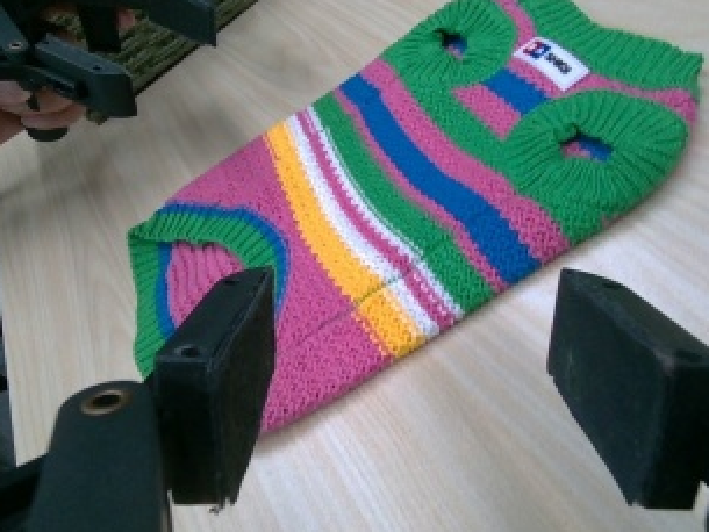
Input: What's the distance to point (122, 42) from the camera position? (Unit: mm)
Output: ~372 millimeters.
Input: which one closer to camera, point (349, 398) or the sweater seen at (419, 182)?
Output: Point (349, 398).
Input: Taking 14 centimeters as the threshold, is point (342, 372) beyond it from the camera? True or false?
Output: True.
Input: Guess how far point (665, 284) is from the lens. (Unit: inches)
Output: ~6.6 inches.
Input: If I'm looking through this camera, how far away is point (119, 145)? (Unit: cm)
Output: ~36.9 centimeters.
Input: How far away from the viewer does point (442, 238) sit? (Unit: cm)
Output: ~20.0 centimeters.
